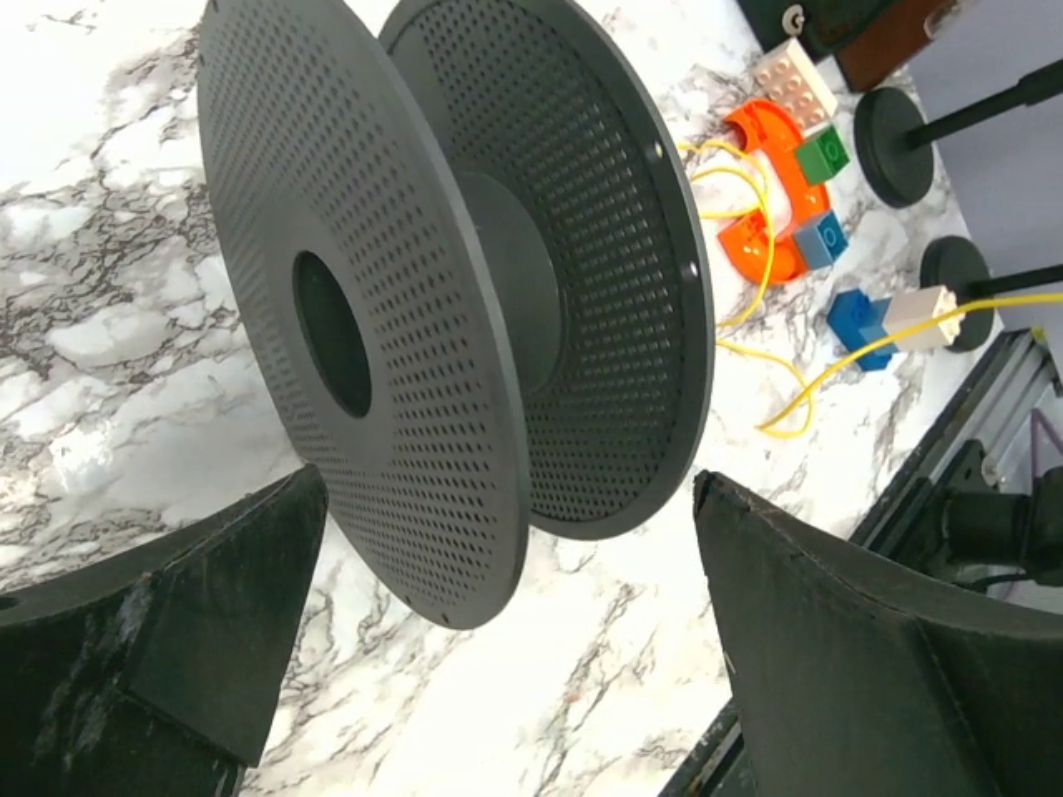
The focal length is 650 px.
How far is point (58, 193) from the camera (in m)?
0.253
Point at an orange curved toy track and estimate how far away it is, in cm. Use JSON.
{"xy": [766, 125], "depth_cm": 48.3}
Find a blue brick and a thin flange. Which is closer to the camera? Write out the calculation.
Blue brick: at (821, 239), depth ≈ 46.1 cm
Thin flange: at (326, 165), depth ≈ 14.9 cm
Compare the depths: 14.9 < 46.1
Closer to the camera: thin flange
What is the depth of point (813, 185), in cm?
49.0
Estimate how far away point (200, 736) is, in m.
0.096
